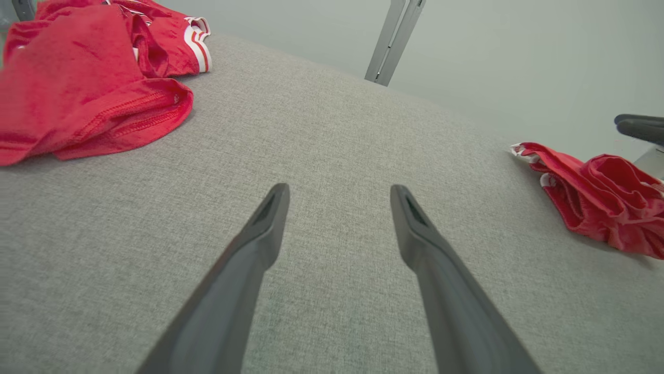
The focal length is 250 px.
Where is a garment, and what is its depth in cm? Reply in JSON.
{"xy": [596, 202], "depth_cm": 23.0}
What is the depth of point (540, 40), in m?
0.636
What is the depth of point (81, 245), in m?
0.138
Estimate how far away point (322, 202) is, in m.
0.197
